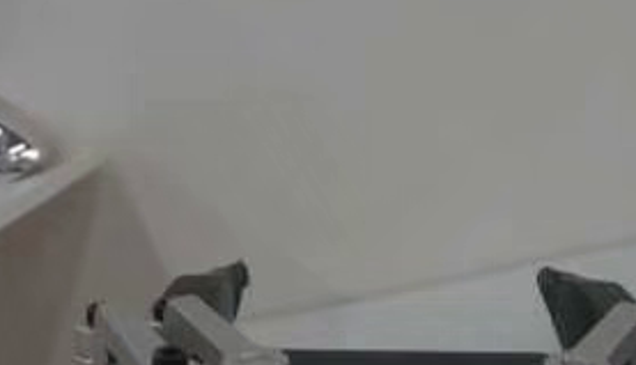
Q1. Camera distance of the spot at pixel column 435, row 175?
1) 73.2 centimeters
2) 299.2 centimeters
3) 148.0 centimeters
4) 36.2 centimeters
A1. 1

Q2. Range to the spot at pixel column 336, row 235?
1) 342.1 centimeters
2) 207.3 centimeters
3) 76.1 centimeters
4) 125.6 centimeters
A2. 3

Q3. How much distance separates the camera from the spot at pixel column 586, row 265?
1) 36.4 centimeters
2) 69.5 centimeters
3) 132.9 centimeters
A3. 2

